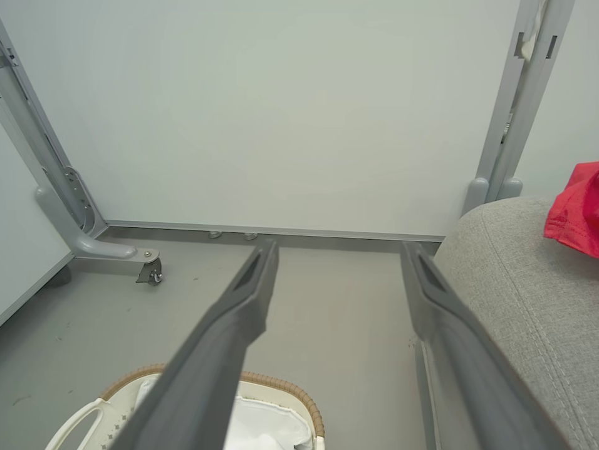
does the point at (x=515, y=204) sit closer to the lens than the seat located at (x=529, y=300) does
(yes/no) No.
need distance the seat located at (x=529, y=300) to the point at (x=39, y=164)
Measure in centimetres. Approximately 94 centimetres.
Estimate depth: the point at (x=391, y=209). Measure in centimetres. Approximately 71 centimetres.
Compute the depth of the point at (x=281, y=34) in camera coordinates. Measure in centimetres. Approximately 57 centimetres.
Distance of the point at (x=194, y=359) from the lens? Measure in centimetres. Approximately 7 centimetres.
What distance separates the point at (x=479, y=157) from the camera? Measure in centimetres. Approximately 61 centimetres.
